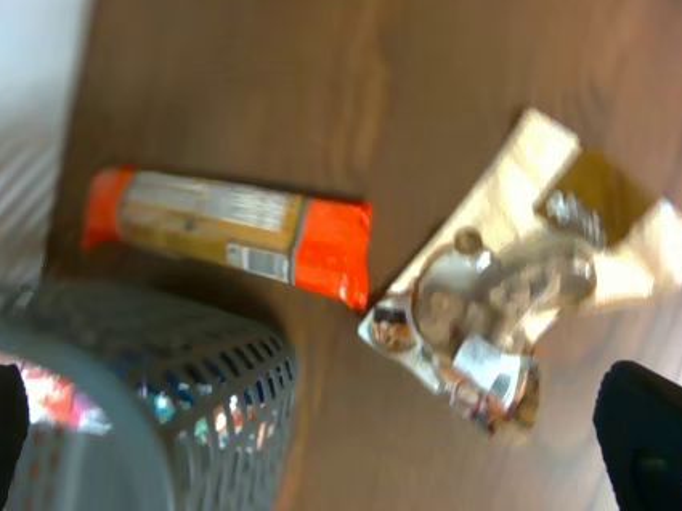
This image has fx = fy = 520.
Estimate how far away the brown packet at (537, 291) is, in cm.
38.2
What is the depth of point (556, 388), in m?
0.41
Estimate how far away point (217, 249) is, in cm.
47.1
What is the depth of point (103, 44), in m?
0.56
